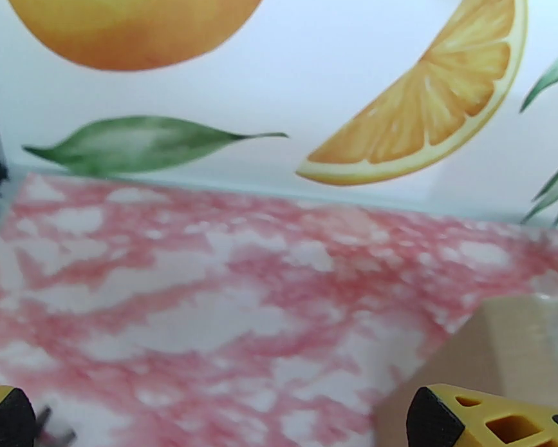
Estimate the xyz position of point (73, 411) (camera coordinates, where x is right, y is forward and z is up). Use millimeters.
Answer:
(-155, 287, -150)

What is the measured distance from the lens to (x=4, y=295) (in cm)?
33.8

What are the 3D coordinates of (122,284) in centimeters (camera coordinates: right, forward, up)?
(-14.3, 38.1, -5.7)

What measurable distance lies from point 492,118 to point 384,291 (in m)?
0.248

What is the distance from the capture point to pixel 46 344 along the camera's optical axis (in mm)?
319

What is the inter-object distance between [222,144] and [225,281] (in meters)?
0.160

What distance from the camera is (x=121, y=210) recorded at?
443 mm

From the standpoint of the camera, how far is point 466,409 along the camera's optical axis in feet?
0.266

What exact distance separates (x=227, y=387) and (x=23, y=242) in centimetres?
24.9

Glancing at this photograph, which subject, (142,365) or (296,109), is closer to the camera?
(142,365)

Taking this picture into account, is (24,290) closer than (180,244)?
Yes

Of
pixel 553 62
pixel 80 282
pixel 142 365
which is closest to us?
pixel 142 365

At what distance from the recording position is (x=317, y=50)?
40.6 centimetres

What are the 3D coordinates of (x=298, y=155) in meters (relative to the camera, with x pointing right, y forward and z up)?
(0.024, 0.498, 0.077)

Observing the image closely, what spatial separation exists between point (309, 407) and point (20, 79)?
44.3 centimetres

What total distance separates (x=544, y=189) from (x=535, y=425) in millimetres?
604

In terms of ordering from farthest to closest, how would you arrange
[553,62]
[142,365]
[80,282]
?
[553,62] > [80,282] > [142,365]

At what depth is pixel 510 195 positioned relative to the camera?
0.559 meters

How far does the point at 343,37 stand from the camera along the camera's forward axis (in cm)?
39.6

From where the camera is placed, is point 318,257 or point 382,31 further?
point 318,257

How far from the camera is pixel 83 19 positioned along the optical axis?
361 mm

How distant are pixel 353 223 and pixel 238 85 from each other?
202 millimetres

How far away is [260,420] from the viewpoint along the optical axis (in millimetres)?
321
